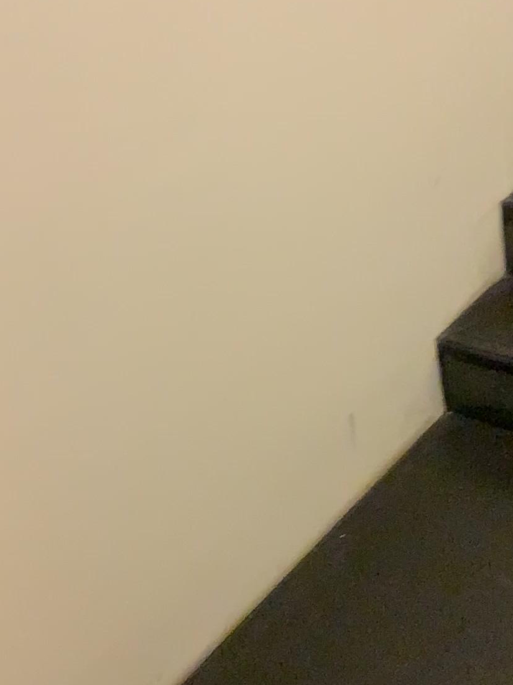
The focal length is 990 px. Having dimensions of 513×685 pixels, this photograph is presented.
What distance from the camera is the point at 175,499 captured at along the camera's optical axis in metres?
1.49

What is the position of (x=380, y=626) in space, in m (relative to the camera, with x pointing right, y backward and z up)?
(0.20, -1.61, -0.46)

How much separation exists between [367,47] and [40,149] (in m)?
0.63

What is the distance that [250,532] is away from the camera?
164 cm

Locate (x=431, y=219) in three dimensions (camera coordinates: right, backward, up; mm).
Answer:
(324, -1817, 226)

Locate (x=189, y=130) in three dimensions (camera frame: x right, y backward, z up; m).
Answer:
(-0.09, -1.33, 0.28)

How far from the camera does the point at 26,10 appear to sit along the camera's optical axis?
43.3 inches

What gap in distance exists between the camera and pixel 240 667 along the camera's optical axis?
1.59 meters

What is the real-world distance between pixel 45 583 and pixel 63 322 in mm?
357

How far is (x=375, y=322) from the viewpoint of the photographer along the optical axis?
176cm

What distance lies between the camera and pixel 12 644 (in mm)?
1315

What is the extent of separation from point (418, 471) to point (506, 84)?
0.77 meters

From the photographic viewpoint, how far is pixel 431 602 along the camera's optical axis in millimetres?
1623

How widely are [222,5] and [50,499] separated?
0.69 meters

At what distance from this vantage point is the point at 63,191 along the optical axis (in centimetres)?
120

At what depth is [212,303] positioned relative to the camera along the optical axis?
56.8 inches
